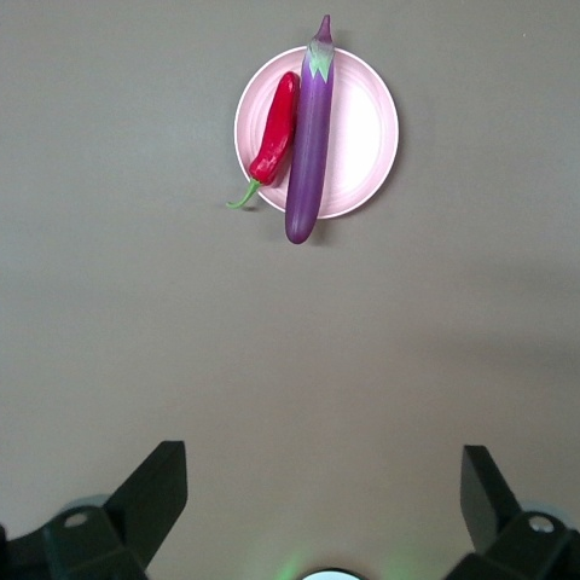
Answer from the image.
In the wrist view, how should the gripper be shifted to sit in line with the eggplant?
The move is 3.4 cm to the left and 23.6 cm up.
